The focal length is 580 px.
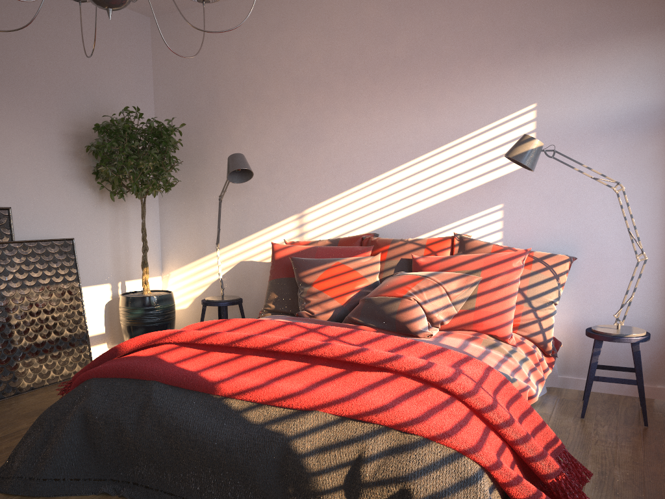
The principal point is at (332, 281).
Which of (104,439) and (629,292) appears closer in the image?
(104,439)

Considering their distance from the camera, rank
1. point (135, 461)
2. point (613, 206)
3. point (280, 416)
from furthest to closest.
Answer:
point (613, 206)
point (135, 461)
point (280, 416)

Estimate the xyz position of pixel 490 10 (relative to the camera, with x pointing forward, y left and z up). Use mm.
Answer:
(3789, -1042, 1785)

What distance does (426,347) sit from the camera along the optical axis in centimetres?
251

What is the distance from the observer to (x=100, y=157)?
4675 mm

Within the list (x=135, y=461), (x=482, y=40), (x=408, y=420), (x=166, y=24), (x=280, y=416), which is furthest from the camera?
(x=166, y=24)

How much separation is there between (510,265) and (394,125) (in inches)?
57.4

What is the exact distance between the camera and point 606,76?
3529 mm

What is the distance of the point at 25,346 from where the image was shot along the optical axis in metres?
3.88

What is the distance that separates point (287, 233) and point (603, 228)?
2.33m

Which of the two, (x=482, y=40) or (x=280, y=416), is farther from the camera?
(x=482, y=40)

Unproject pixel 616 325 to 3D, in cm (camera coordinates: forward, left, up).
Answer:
(327, -162, -25)

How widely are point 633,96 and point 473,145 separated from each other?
0.99 m

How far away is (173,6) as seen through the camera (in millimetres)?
4826

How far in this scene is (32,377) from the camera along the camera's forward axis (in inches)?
154

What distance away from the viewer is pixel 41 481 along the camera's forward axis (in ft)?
7.98

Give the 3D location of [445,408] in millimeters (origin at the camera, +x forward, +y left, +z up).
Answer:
(2032, -398, -449)

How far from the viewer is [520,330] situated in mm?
3376

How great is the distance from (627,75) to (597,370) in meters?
1.85

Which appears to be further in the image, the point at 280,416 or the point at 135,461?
the point at 135,461

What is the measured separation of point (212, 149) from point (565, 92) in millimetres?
2825

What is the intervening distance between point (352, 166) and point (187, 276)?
1.89 m

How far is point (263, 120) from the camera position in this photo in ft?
15.3
